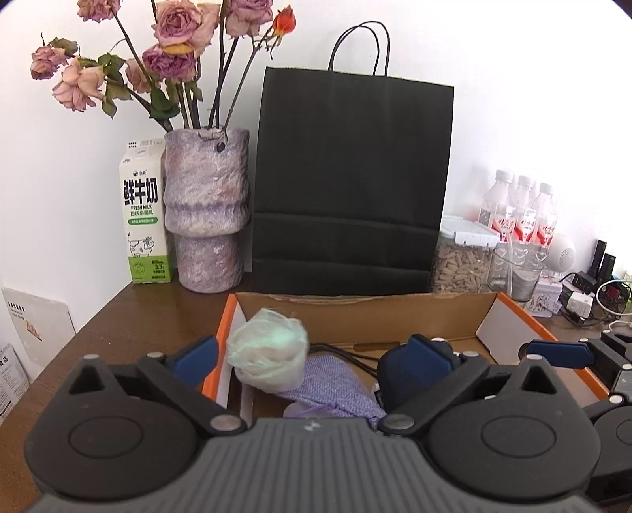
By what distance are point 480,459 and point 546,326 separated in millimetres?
505

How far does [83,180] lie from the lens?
0.471 metres

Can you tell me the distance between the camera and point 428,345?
0.389 feet

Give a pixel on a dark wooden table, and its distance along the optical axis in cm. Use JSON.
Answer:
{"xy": [98, 339], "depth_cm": 29.7}

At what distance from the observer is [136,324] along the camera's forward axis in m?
0.340

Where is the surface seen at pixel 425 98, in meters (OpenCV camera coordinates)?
(0.147, -0.217, 0.321)

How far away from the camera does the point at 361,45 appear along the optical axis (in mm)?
385

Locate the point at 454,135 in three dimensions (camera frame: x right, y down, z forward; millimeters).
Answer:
(250, -226, 441)

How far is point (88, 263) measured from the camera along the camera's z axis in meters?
0.544

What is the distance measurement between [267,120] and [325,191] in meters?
0.121

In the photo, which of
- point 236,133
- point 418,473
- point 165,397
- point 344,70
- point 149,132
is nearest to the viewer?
point 418,473

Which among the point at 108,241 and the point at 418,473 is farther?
the point at 108,241

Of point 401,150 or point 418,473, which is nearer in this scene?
point 418,473

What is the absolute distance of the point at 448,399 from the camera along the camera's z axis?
67mm

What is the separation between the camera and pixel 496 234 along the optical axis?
402mm

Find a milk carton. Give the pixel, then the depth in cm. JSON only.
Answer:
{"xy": [145, 213], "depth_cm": 40.5}

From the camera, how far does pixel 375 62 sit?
1.242 ft

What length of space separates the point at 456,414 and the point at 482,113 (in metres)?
0.550

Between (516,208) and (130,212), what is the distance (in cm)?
66.4
